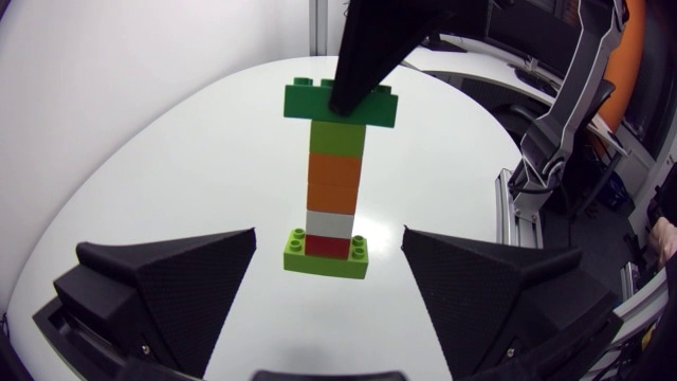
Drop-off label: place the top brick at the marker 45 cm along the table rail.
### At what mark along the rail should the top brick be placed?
It should be placed at the 45 cm mark.

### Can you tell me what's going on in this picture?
Black gripper fingers surround a stack of colourful toy bricks standing on a table, with office-like clutter in the background.

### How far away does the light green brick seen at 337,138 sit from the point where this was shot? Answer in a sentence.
The light green brick seen at 337,138 sits about 5.2 inches away.

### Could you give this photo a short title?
Gripper Over a Toy Brick Stack

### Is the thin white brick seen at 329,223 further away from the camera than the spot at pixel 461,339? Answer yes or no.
Yes.

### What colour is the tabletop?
The tabletop is white.

